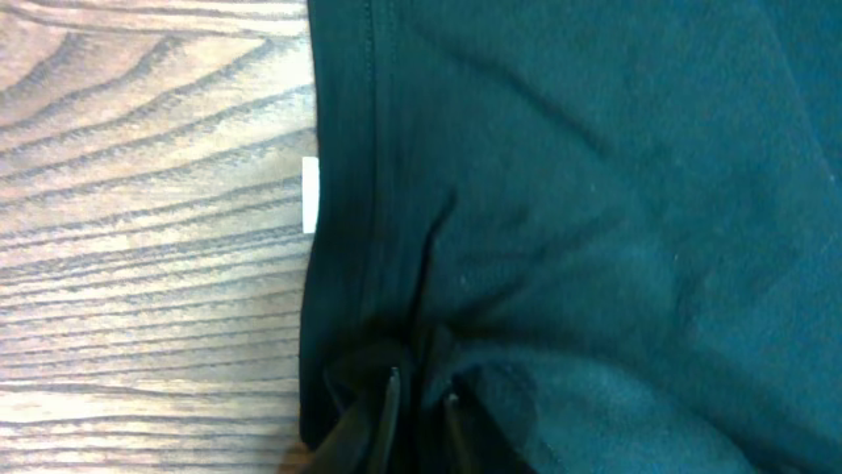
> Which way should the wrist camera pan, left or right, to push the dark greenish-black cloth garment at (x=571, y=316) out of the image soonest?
left
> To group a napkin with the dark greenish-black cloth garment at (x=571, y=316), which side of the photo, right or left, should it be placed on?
right
